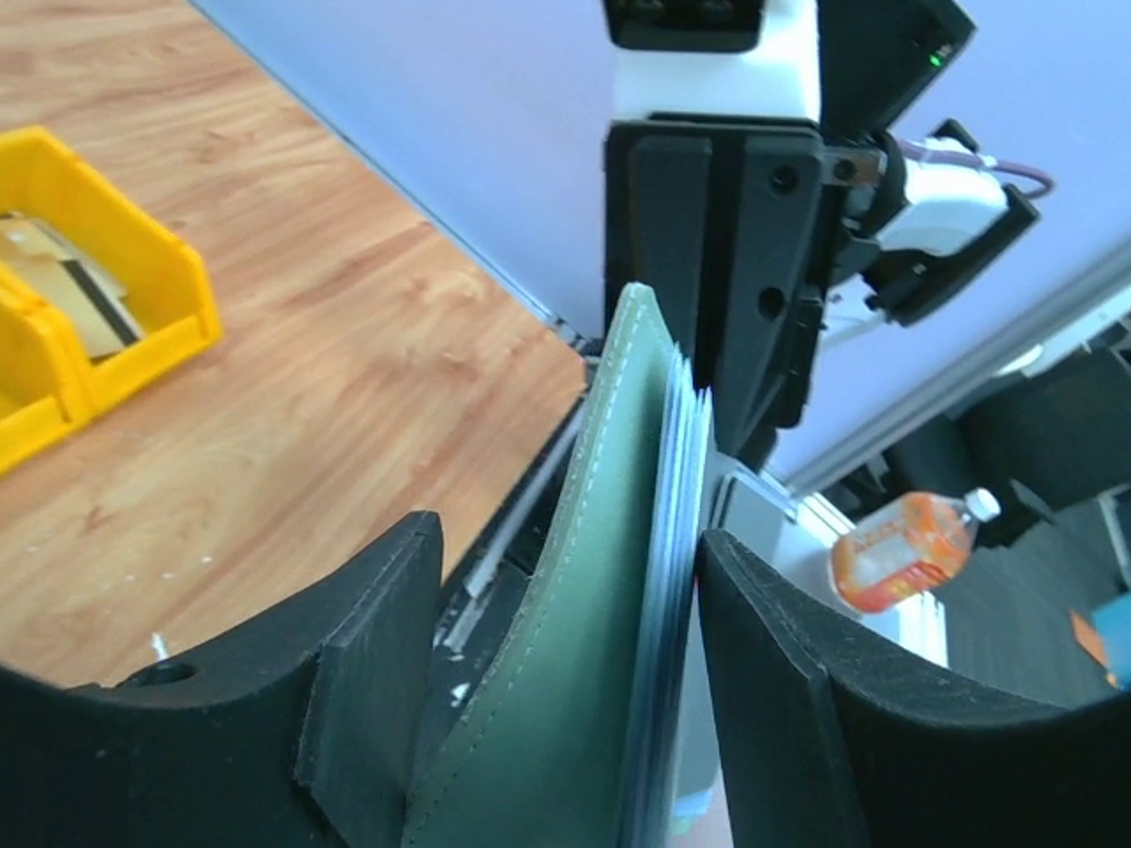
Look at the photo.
Prompt: Pushing the orange bottle at pixel (905, 548) from its right side in the image, would it travel toward the middle or the edge of the photo?
Response: the middle

Prompt: Would turning the camera right swing it toward or away from the orange bottle at pixel (905, 548)?
Response: toward

Prompt: Sorting detections by x descending, would the yellow bin at pixel (16, 172) come after or before an object sitting exactly at the image centre?
Response: after

Prompt: Suppose the image were accidentally flipped left-to-right. On which side of centre would the yellow bin at pixel (16, 172) then be, left or right?
Response: right

